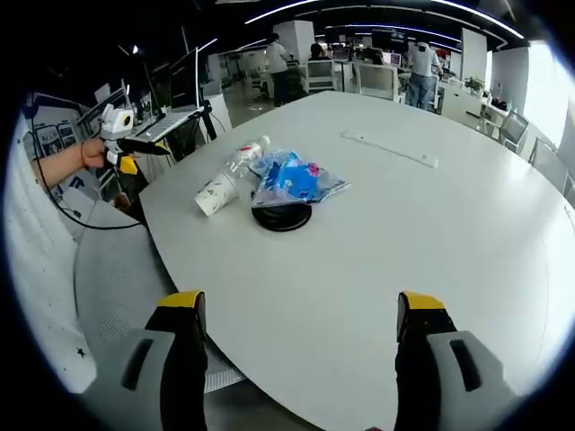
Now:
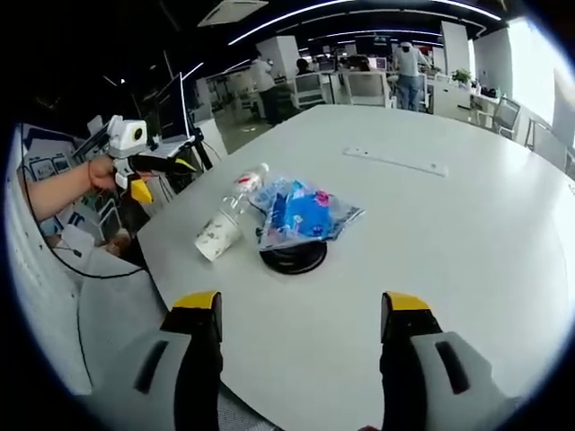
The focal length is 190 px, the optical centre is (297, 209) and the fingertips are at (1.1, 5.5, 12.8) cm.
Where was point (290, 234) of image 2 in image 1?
[280, 193]
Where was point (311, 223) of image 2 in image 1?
[299, 187]
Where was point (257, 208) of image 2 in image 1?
[254, 174]
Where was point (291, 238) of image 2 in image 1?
[280, 197]
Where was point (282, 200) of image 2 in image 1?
[277, 167]
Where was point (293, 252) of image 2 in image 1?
[281, 212]
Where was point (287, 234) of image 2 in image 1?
[277, 193]
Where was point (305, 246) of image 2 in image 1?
[293, 207]
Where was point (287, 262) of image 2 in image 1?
[275, 220]
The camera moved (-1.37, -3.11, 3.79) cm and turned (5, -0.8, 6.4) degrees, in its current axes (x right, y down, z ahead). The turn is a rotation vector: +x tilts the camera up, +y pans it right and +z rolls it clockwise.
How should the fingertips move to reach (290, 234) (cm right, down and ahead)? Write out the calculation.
Match in image 1: (280, 193)
Lens distortion: small
Corrected for the turn = (280, 193) rotated by (-5, 0.8, -6.4) degrees = (282, 211)
Shift in y = 211 - 234 = -23 px
Pixels from centre = 211 - 209 = 2 px
Depth = (focal length * move down - pixels from centre * move ahead) / shift = (190 * (-3.11) - 2 * 3.79) / (-23) = (-590.9 - 7.58) / (-23) = -598.48 / (-23) = 26.0 cm
Right of the camera: about -0.8 cm
Down from the camera: about 3.5 cm
From the fingertips = (right, down, depth) - fingertips = (-0.8, 3.5, 26.0) - (1.1, 5.5, 12.8) = (-1.9, -2.0, 13.2) cm
Between the fingers? no
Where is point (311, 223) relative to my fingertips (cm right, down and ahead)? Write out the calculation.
Match in image 1: (299, 187)
Lens distortion: small
Corrected for the turn = (299, 187) rotated by (-5, 0.8, -6.4) degrees = (300, 203)
Shift in y = 203 - 223 = -20 px
Pixels from centre = 203 - 209 = -6 px
Depth = (focal length * move down - pixels from centre * move ahead) / shift = (190 * (-3.11) - (-6) * 3.79) / (-20) = (-590.9 - (-22.74)) / (-20) = -568.16 / (-20) = 28.4 cm
Right of the camera = (x - centre x) * depth / focal length = (311 - 297) * 28.4 / 190 = 2.1 cm
Down from the camera = (y - centre y) * depth / focal length = (223 - 209) * 28.4 / 190 = 2.1 cm
From the fingertips = (right, down, depth) - fingertips = (2.1, 2.1, 28.4) - (1.1, 5.5, 12.8) = (1.0, -3.4, 15.6) cm
Between the fingers? no
